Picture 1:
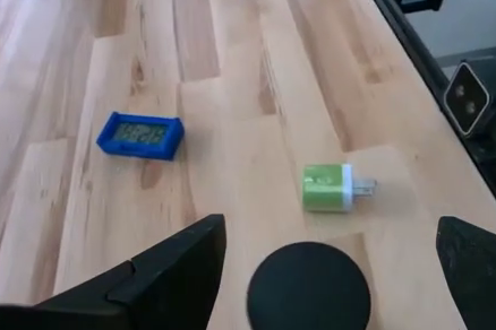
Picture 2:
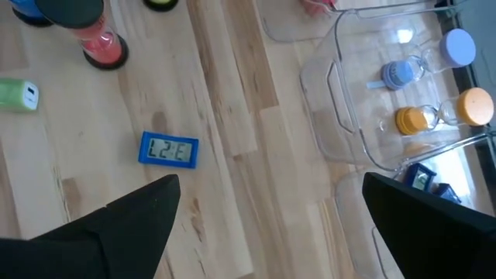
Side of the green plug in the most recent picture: left.
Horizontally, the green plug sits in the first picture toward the right.
